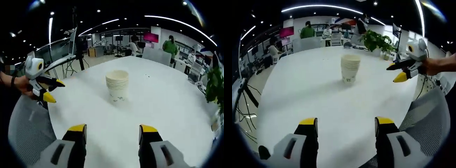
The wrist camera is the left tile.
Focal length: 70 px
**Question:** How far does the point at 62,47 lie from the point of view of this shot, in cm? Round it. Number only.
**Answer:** 374

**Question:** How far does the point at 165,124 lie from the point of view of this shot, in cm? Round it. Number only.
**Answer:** 19

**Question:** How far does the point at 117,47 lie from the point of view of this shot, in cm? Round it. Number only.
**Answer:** 404

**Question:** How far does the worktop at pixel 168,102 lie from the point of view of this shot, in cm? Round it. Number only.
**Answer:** 27

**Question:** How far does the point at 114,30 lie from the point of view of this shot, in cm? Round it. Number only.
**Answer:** 412

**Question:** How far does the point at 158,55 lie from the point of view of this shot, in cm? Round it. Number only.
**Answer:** 80

